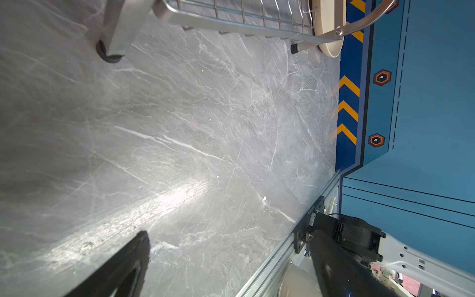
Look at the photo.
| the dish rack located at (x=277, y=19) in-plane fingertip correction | Right by 8.3 centimeters; up by 14.0 centimeters |
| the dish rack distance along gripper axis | 27.7 centimeters |
